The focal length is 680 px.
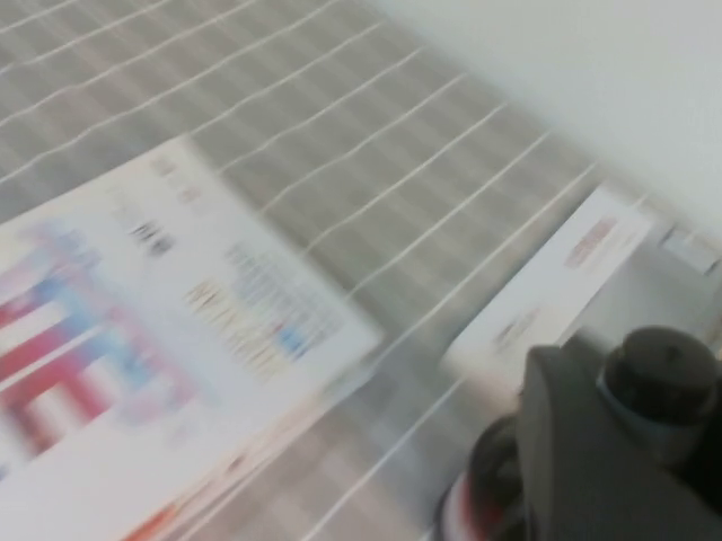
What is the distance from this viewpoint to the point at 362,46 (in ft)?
2.070

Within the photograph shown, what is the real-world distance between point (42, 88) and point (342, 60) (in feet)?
0.827

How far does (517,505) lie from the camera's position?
0.317 m

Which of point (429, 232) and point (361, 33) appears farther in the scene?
point (361, 33)

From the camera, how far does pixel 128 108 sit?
1.791 feet

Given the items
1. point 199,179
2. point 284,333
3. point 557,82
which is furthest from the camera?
point 557,82

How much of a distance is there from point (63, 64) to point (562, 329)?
0.447m

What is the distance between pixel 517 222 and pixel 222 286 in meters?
0.231

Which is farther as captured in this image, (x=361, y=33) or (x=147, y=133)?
(x=361, y=33)

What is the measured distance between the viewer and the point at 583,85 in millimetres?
555

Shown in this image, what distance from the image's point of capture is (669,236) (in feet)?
1.770

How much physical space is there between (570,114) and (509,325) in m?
0.221

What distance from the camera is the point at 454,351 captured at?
17.74 inches

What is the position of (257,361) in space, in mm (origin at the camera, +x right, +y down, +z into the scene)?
(-57, 50, 409)

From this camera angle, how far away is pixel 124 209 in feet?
1.521

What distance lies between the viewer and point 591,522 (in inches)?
2.55

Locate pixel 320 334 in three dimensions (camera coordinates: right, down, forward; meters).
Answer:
(-0.019, 0.035, 0.419)

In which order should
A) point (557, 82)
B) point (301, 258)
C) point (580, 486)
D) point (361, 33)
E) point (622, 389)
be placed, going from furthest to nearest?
point (361, 33), point (557, 82), point (301, 258), point (622, 389), point (580, 486)

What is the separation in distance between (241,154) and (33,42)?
214mm

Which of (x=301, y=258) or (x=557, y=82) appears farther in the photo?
(x=557, y=82)

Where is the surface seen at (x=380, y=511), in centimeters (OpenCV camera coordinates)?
(1.7, 13.7, 40.2)

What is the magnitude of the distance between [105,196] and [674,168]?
42.8cm

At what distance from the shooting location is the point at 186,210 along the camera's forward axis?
46.8cm
